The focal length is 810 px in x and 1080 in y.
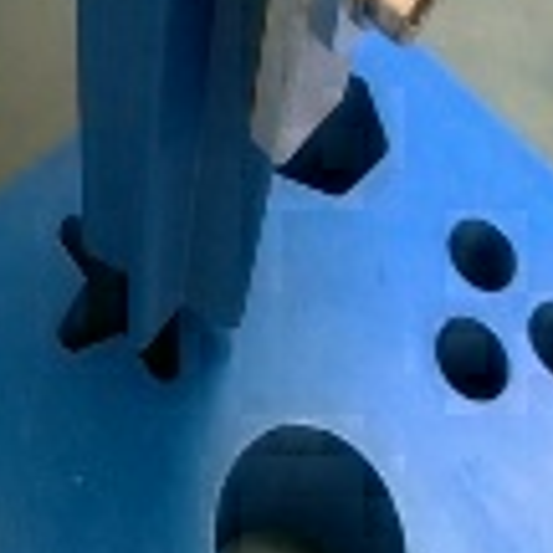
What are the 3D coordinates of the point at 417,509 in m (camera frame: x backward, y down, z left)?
(-0.197, 0.040, -0.031)

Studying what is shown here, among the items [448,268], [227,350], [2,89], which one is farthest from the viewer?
[2,89]

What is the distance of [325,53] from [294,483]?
11.9 centimetres

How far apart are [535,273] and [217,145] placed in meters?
0.116

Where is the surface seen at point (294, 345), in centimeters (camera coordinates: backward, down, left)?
(-21.0, 1.3, -0.4)

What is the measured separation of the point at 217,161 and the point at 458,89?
13.0 cm

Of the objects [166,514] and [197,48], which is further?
[166,514]

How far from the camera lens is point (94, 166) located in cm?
15.6

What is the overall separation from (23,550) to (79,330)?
2.03 inches

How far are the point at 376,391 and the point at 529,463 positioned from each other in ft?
0.123

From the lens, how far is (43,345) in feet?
0.646

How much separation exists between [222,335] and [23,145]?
119 millimetres

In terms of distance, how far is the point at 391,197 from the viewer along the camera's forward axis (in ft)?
0.777

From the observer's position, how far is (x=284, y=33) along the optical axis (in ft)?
0.365

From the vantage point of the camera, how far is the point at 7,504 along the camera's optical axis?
179mm

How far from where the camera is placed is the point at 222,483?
7.56 inches

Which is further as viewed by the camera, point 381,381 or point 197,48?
point 381,381

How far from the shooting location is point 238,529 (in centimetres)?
22.6

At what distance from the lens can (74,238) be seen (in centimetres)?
21.9

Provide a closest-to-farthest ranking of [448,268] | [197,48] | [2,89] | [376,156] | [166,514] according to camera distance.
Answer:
[197,48] → [166,514] → [448,268] → [376,156] → [2,89]

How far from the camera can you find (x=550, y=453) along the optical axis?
0.210m

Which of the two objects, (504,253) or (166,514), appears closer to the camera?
(166,514)

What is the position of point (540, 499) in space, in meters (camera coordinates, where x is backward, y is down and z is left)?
(-0.204, 0.038, -0.060)
